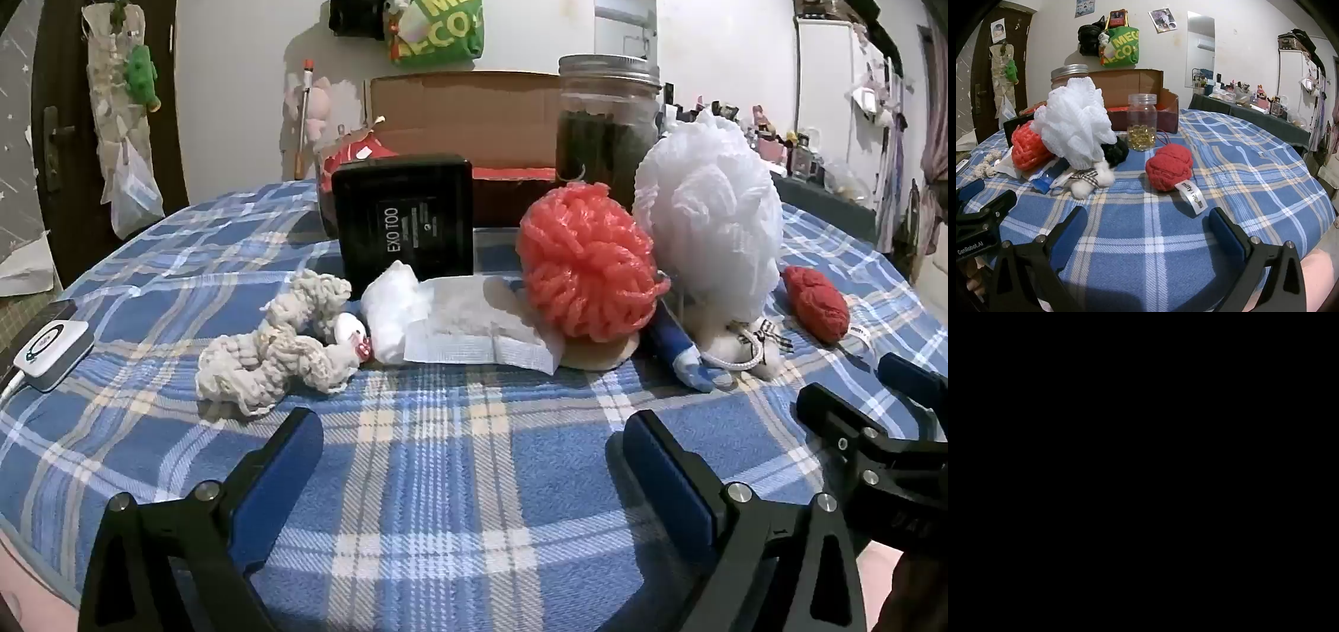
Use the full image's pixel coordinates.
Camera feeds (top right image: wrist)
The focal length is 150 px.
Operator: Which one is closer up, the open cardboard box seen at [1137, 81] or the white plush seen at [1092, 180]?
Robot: The white plush
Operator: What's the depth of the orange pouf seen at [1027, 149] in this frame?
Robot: Around 0.121 metres
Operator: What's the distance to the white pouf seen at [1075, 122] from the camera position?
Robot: Around 0.111 metres
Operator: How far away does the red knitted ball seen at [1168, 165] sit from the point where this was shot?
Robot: Around 0.129 metres
